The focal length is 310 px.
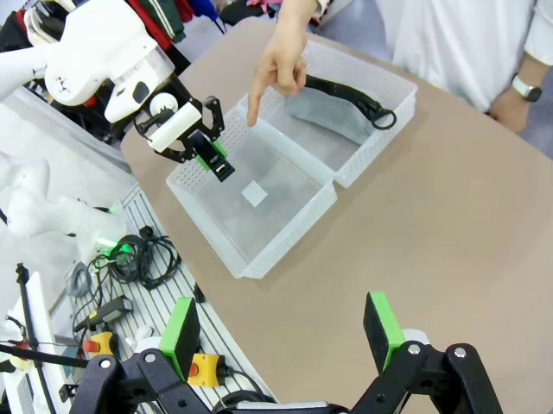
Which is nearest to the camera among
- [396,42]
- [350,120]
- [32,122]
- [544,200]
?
[544,200]

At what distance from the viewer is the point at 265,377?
1.505 ft

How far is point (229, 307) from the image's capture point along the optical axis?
53.4 centimetres

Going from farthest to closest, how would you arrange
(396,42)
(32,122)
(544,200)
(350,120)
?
(32,122) → (396,42) → (350,120) → (544,200)

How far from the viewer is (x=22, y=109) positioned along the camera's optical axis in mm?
1290

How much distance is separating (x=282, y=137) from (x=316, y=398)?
16.76 inches

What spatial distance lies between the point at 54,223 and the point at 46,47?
1.601 feet

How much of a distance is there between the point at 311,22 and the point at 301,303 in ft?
7.00

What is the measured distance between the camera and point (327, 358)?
1.418 feet

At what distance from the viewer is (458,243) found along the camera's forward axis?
0.41 m

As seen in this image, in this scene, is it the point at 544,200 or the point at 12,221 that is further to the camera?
the point at 12,221

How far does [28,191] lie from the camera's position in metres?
0.62

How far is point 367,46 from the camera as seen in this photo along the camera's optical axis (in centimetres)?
186.4

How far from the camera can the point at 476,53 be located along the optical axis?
0.45m

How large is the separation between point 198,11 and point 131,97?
181.0 centimetres

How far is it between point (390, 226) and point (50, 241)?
224.4cm

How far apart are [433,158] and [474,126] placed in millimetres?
105

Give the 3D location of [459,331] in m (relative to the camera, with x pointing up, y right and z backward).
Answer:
(-0.166, 0.255, -0.366)

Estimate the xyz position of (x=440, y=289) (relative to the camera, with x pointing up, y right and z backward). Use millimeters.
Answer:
(-110, 235, -401)

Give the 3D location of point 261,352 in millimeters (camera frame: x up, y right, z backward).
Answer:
(-227, -25, -479)

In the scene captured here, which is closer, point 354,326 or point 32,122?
point 354,326

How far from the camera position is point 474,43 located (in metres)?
0.44

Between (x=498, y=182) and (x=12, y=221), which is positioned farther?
(x=12, y=221)
